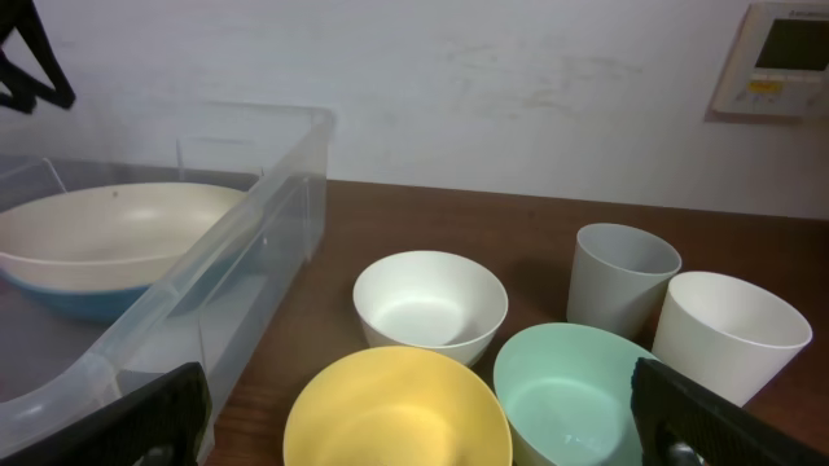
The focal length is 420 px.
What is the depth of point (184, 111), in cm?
44.9
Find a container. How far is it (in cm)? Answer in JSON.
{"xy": [242, 146], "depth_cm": 46.1}
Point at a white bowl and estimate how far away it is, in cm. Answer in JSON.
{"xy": [430, 298], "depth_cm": 38.0}
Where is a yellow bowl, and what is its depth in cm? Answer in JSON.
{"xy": [395, 408], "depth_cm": 27.9}
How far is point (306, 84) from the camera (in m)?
0.569
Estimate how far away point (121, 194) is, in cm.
42.6
